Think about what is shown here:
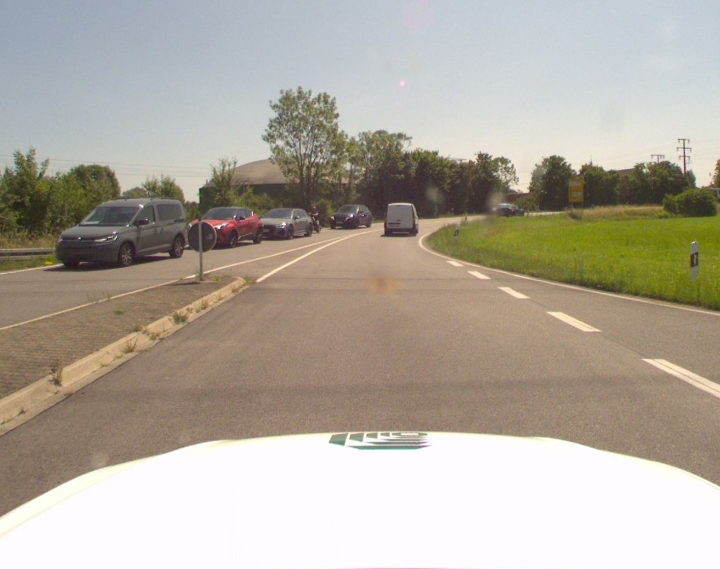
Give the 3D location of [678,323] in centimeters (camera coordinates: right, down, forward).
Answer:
(432, 51, 825)

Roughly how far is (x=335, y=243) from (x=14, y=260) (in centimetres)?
1278

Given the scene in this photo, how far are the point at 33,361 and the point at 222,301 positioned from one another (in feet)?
14.0

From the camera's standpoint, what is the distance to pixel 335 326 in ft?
26.3

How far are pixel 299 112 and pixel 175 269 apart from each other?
31070mm

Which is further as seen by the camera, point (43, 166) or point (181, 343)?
point (43, 166)

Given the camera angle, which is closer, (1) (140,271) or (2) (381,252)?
(1) (140,271)

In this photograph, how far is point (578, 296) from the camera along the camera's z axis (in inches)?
426

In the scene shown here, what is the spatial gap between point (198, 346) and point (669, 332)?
5.67 m

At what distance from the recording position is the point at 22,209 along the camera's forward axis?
2774 centimetres

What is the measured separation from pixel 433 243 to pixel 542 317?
16.7m

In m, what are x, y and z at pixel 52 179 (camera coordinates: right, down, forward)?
(-15.03, -5.14, 29.33)

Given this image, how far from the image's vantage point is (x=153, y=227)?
1725cm

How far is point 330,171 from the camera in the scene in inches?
1864

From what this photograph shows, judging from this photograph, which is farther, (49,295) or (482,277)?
(482,277)

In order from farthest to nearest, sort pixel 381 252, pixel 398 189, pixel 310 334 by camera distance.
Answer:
pixel 398 189 → pixel 381 252 → pixel 310 334

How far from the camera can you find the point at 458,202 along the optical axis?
74.8 metres

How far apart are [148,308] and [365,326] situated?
3.25m

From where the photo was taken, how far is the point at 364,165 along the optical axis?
52436 millimetres

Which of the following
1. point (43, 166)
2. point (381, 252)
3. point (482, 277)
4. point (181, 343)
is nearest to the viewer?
point (181, 343)

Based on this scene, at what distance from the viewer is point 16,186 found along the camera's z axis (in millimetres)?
27468

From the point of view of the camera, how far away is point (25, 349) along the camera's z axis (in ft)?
21.1

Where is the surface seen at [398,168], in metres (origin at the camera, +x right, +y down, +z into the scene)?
(3.89, -11.54, 59.58)
